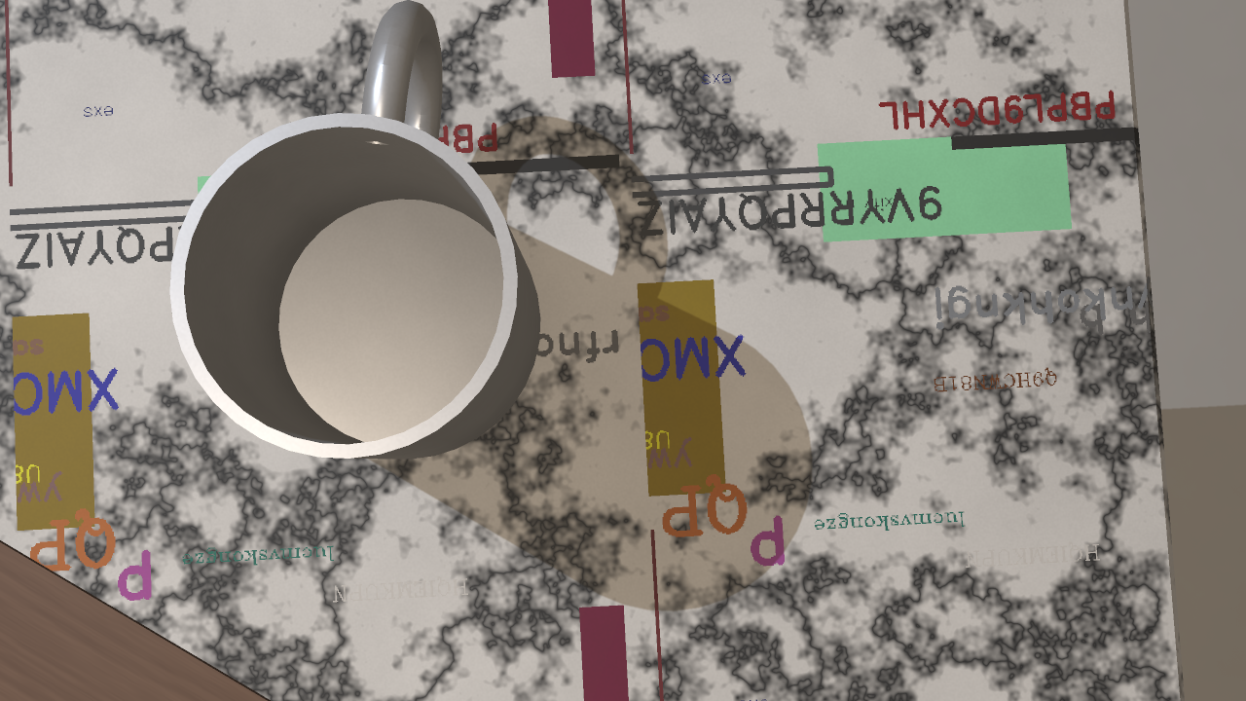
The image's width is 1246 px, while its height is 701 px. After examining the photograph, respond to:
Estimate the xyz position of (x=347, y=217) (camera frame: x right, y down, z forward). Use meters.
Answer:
(-0.076, -0.036, 0.406)

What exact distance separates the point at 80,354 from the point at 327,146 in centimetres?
11.9

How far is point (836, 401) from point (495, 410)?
9.6 centimetres

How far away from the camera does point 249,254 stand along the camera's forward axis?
0.36 m

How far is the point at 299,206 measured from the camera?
373mm

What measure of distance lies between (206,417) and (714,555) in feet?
0.47

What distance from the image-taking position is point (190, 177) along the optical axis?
0.41 metres

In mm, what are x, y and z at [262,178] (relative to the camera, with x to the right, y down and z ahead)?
(-82, -39, 335)

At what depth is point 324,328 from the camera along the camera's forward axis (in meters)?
0.40

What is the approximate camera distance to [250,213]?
347 mm

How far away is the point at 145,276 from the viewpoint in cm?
40.9

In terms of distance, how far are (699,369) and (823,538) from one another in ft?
0.19

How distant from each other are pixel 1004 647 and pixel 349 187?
0.701ft

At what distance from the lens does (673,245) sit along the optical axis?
0.41m

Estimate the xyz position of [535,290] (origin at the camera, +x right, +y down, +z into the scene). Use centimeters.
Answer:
(-2.4, -1.6, 40.3)

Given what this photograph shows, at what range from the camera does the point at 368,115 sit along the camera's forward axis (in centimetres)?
31.9

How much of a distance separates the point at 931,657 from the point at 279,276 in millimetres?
204

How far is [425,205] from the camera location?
406mm
